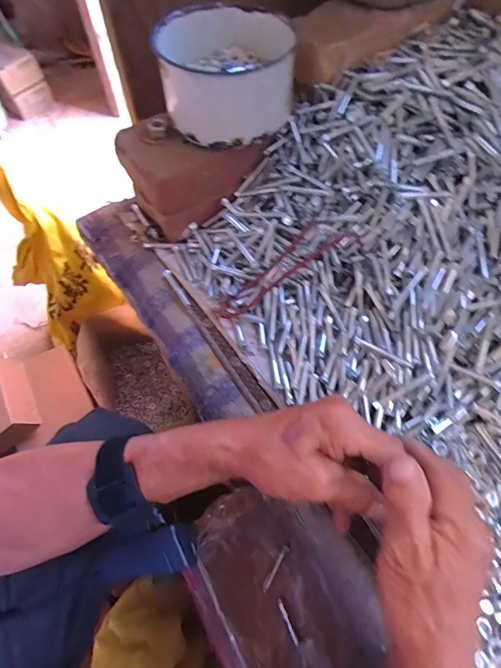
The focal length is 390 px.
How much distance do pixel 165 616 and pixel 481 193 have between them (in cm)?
70.2

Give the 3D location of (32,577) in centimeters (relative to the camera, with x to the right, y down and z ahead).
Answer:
(-19.0, 21.2, 34.4)

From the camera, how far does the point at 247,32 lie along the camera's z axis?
447mm

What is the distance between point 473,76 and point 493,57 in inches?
1.16

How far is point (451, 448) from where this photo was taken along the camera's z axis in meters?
0.362

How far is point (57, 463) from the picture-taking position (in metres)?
0.293

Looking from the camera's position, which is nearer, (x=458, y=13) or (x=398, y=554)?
(x=398, y=554)

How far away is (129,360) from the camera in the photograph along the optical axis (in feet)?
2.964

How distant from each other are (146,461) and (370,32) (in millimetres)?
518

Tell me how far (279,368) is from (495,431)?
20.4 centimetres

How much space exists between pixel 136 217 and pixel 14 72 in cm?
113.4

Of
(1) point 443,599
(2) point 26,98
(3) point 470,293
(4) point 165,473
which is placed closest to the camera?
(1) point 443,599

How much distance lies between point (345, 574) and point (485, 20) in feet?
2.075

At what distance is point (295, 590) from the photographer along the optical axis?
1.566 ft

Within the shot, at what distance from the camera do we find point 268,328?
0.418m

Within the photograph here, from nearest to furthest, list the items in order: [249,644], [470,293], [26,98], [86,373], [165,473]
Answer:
[165,473]
[470,293]
[249,644]
[86,373]
[26,98]

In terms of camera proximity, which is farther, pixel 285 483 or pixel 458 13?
pixel 458 13

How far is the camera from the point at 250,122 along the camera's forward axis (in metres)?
0.406

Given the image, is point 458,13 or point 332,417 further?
point 458,13

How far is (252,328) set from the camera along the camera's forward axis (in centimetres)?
43.2

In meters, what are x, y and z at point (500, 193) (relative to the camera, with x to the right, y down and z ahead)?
(0.262, -0.147, 0.415)

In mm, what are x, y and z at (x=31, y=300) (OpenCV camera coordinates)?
(-594, -90, 1062)

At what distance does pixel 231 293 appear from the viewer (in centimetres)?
41.4
